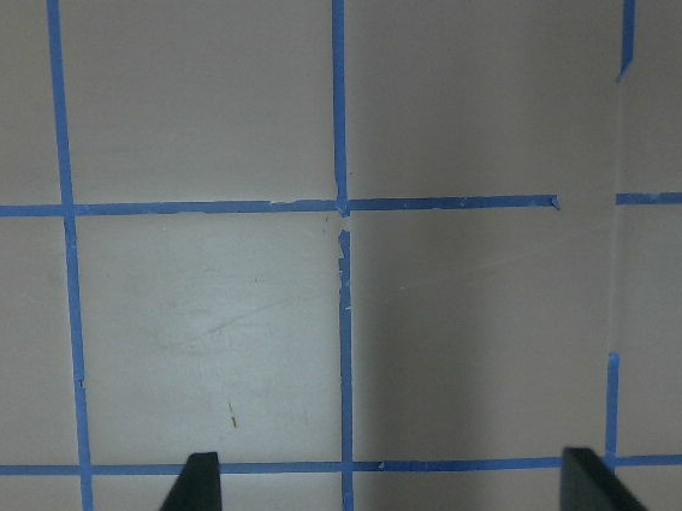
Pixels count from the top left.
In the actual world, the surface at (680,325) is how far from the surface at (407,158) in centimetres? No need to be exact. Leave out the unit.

28

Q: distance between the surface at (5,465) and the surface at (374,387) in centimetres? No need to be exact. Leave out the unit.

35

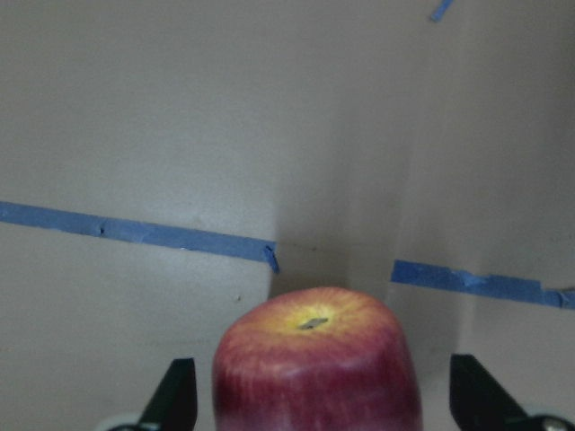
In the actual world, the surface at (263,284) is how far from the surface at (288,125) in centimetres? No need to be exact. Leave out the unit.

7

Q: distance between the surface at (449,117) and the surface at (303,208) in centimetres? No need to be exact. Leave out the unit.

7

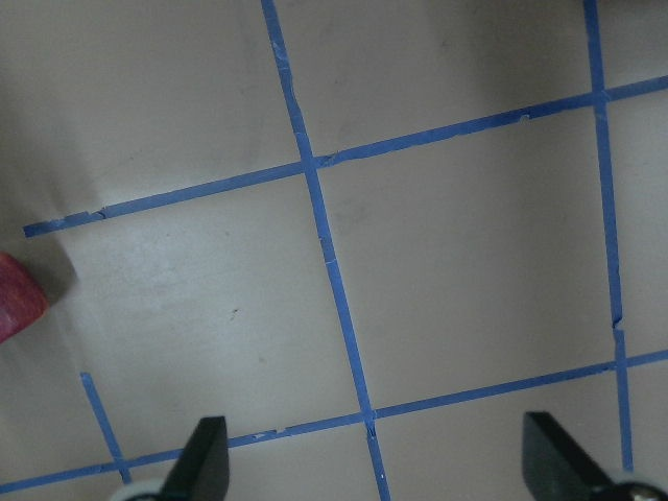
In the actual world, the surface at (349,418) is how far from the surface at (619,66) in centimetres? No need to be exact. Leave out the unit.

38

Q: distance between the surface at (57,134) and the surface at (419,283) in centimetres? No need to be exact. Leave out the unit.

32

